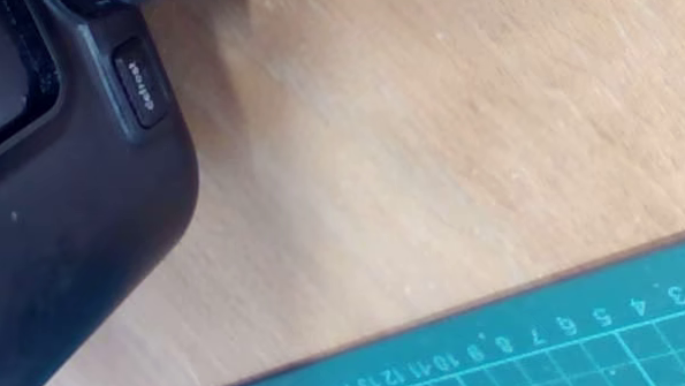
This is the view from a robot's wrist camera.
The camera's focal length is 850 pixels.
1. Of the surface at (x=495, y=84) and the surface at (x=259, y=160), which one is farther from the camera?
The surface at (x=259, y=160).
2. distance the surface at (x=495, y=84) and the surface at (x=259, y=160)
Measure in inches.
4.4in.
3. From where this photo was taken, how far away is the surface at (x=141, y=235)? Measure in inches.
11.8in.
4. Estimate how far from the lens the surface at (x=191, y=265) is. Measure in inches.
16.3in.
